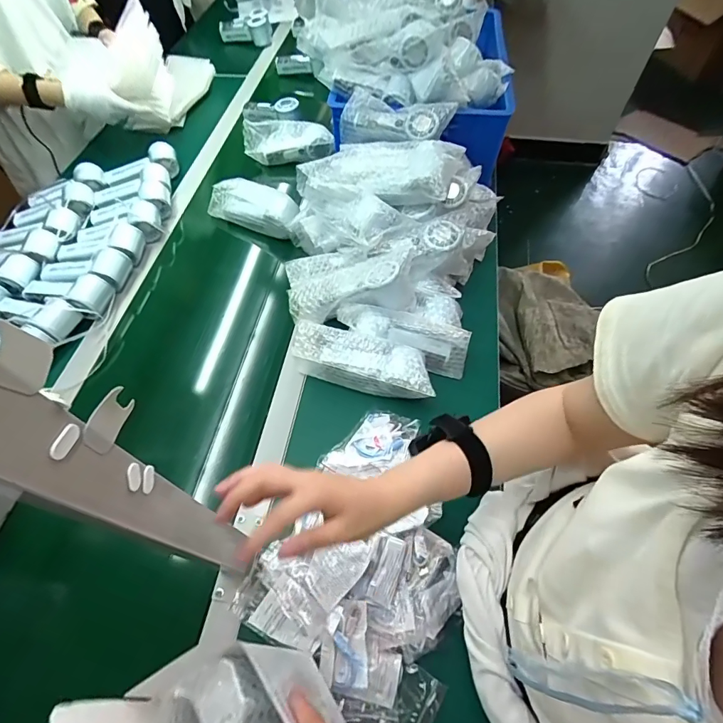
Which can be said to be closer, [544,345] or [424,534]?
[424,534]

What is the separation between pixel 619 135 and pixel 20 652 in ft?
8.840

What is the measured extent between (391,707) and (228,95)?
140.4cm

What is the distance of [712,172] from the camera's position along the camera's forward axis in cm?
184.5

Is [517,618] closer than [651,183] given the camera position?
Yes

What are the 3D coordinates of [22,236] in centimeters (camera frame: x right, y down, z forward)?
(-63.1, -23.3, 77.4)

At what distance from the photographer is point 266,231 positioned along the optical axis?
818 mm

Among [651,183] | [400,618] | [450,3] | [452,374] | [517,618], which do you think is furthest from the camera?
[651,183]

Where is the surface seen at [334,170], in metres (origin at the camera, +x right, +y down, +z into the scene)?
(-0.047, -0.329, 0.716)

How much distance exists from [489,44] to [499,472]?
100.6 centimetres

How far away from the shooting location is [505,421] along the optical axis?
40.5 cm

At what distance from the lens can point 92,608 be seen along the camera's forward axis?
2.032 ft

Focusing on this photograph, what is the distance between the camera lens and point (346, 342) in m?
0.600

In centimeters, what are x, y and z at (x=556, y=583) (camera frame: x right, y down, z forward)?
(13.8, 15.7, 29.4)

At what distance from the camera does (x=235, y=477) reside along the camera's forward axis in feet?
1.095

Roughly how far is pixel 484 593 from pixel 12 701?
0.621 metres

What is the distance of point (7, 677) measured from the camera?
53.7cm

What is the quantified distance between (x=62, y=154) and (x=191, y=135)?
0.949 ft

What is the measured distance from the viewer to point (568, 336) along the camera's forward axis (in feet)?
3.389

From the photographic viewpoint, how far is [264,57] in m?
1.109

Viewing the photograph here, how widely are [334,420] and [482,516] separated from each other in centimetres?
27.8

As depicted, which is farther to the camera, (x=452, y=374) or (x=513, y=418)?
(x=452, y=374)

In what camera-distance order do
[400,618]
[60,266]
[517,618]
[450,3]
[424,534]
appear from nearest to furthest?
[517,618], [400,618], [424,534], [60,266], [450,3]
